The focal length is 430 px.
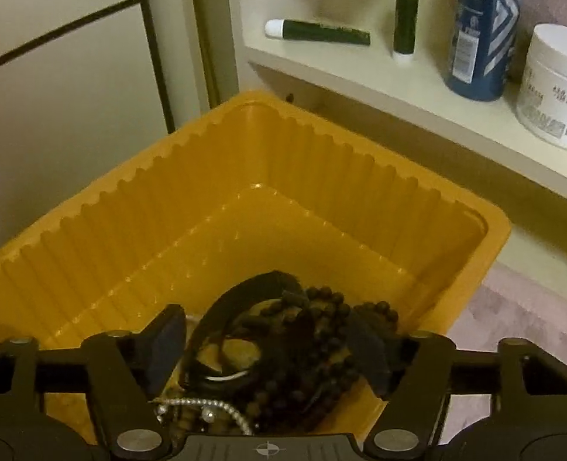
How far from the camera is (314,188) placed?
305 millimetres

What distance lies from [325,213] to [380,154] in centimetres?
6.5

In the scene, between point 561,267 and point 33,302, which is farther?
point 561,267

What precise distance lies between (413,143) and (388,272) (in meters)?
0.141

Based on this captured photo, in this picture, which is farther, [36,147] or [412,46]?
[36,147]

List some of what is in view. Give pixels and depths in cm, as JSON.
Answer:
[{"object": "tray", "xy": [163, 226], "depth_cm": 29.3}, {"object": "watch", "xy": [245, 349], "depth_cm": 21.3}]

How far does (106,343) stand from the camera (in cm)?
8.8

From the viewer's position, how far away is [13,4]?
33.7cm

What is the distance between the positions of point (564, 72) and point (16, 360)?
0.856 feet

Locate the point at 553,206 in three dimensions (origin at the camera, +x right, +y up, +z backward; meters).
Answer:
(0.219, 0.017, -0.305)

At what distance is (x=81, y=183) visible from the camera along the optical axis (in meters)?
0.520

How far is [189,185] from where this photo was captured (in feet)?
0.978

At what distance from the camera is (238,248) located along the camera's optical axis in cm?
30.0

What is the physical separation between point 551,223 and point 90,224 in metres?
0.341

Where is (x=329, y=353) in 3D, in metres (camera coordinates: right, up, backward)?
(0.025, -0.065, -0.226)

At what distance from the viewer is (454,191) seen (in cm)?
23.9

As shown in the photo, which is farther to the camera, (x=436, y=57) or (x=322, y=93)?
(x=322, y=93)

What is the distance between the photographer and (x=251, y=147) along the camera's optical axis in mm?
320
